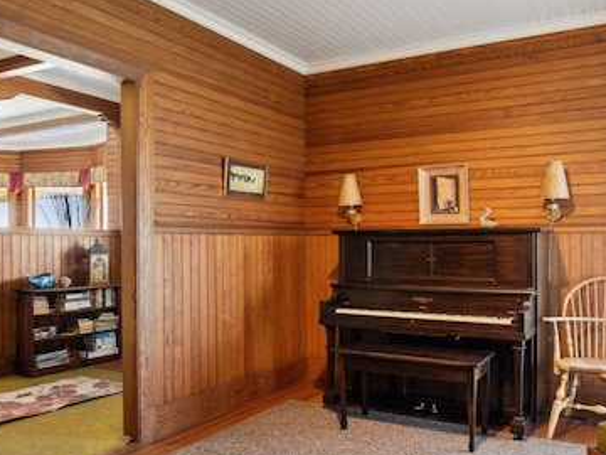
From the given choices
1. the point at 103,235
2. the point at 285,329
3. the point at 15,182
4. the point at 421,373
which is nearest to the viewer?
the point at 421,373

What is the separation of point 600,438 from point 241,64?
3.55 metres

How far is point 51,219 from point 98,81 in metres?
4.66

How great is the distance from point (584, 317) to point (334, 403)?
1953 mm

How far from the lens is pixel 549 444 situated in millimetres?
3042

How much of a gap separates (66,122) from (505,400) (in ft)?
21.7

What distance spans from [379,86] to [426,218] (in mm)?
1237

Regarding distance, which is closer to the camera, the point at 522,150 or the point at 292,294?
the point at 522,150

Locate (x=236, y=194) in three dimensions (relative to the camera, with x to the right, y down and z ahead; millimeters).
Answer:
(-488, -248, 4202)

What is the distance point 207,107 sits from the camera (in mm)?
3964

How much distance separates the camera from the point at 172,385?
364 centimetres

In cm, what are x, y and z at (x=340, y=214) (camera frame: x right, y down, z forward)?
(36, -11, 475)

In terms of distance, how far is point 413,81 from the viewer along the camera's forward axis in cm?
439

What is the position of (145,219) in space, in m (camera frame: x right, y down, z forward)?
(-0.96, -0.04, 3.50)

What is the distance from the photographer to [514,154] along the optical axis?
3.90m

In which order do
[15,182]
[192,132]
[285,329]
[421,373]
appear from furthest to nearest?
1. [15,182]
2. [285,329]
3. [192,132]
4. [421,373]

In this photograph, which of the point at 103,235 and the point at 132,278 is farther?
the point at 103,235

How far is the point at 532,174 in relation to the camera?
12.5 feet

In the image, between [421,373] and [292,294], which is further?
[292,294]

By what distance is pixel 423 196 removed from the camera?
14.0 ft

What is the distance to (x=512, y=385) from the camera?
133 inches

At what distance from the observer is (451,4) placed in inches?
141

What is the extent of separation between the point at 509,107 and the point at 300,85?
1.92 meters
